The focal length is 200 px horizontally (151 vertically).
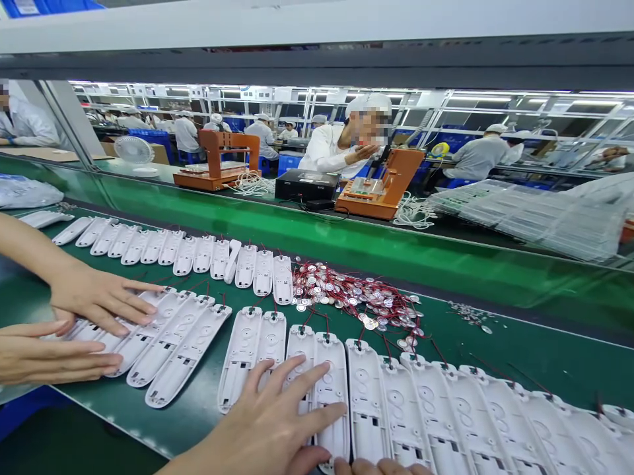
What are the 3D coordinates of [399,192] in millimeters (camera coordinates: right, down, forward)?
(259, -195, 718)

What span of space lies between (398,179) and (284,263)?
0.53 m

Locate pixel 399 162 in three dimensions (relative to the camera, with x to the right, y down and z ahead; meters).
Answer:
(0.243, -0.308, 0.674)

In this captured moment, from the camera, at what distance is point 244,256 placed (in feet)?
1.37

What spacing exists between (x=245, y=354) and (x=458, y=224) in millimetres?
813

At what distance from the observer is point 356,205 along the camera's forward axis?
2.442 feet

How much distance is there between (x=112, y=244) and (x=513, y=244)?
1.11 m

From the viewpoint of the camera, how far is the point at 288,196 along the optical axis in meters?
0.84

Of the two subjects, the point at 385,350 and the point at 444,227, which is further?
the point at 444,227

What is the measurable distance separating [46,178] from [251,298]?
2.81 m

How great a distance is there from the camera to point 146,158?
2.726ft

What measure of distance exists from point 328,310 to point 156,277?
0.33m

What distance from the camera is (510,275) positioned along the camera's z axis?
761 mm

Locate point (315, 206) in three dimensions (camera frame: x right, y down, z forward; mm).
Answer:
(-13, -146, 739)

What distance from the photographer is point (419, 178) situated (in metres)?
4.14

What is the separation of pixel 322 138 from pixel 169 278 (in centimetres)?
113.2

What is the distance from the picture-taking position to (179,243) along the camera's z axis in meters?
0.42

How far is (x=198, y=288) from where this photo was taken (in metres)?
0.33

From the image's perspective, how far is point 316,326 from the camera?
31.3cm
